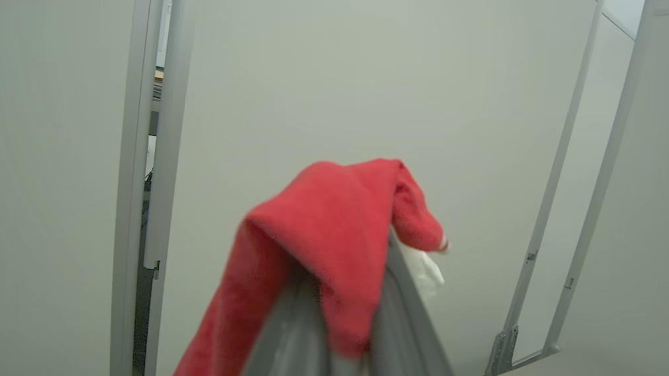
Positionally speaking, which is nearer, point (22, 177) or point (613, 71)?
point (22, 177)

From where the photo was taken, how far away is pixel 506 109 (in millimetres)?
711

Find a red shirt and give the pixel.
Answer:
(321, 221)

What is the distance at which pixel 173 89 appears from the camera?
1.530ft

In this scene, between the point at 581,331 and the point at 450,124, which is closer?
the point at 450,124

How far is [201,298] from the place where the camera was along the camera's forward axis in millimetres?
580

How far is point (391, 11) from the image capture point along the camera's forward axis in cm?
54.1

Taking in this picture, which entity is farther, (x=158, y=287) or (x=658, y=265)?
(x=658, y=265)

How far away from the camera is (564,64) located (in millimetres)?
747

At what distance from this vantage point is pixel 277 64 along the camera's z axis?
501 mm

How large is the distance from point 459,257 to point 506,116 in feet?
1.17

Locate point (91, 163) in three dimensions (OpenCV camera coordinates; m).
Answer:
(-0.339, -0.034, 0.457)

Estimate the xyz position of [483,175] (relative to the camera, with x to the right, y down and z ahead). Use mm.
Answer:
(350, -29, 743)

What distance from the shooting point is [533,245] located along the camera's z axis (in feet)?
2.87

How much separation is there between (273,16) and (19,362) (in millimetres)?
645

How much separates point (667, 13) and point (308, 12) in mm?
811

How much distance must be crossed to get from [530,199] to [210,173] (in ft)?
2.60

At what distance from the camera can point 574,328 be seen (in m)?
0.79
